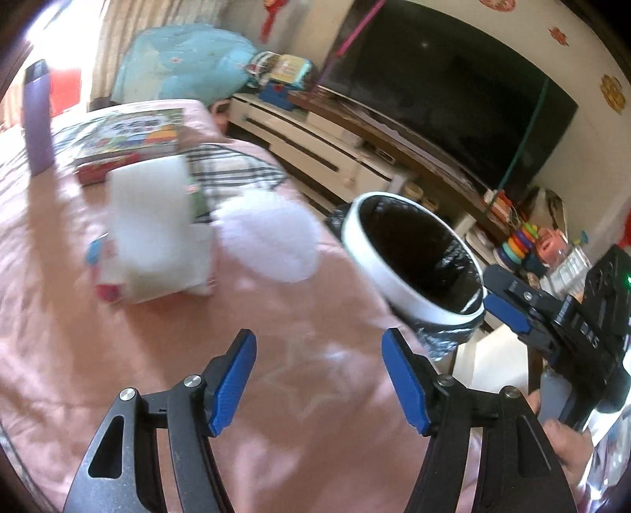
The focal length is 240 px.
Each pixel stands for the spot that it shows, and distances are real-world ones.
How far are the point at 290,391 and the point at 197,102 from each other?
552 millimetres

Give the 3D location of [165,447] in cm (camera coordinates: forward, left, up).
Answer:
(8.8, 8.4, -9.8)

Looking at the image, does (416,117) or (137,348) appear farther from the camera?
(416,117)

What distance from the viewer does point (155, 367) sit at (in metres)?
0.116

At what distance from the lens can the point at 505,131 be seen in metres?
0.651

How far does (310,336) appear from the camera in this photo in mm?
158

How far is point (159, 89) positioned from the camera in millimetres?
805

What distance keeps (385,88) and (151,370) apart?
1.251m

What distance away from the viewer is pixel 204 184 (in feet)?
0.731

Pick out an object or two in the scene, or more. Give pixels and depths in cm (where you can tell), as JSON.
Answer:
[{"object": "white tissue pack", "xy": [158, 233]}, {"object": "white-rimmed trash bin", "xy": [414, 257], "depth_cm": 31.5}, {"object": "white crumpled tissue", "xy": [272, 237], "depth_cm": 20.0}, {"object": "purple bottle", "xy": [38, 118]}, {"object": "large TV", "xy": [454, 91], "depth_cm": 70.2}, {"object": "colourful picture book", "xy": [126, 134], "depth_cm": 21.0}]

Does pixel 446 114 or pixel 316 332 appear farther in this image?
pixel 446 114

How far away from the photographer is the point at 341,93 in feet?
3.289

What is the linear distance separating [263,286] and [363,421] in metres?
0.116

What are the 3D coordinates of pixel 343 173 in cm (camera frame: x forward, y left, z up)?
(99.8, -11.2, 41.1)

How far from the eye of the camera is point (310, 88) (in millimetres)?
1042

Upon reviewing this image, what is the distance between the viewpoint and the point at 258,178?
0.820ft

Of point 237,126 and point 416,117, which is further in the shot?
point 237,126

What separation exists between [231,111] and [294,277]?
4.728 feet
